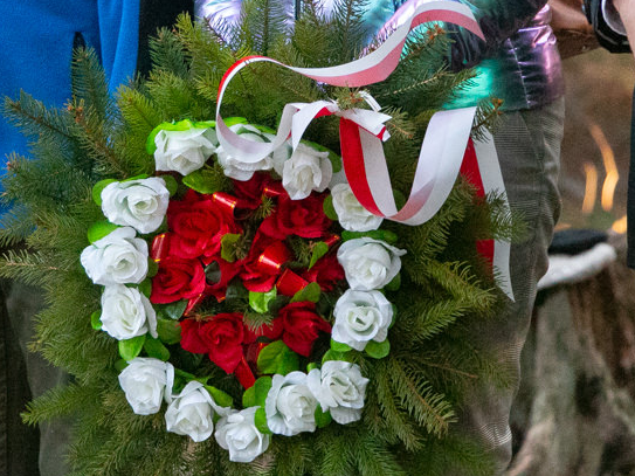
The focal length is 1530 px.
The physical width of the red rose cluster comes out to 0.6 feet.
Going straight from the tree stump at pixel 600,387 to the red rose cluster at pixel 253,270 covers 5.2 feet.
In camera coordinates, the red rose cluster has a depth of 4.9 feet.
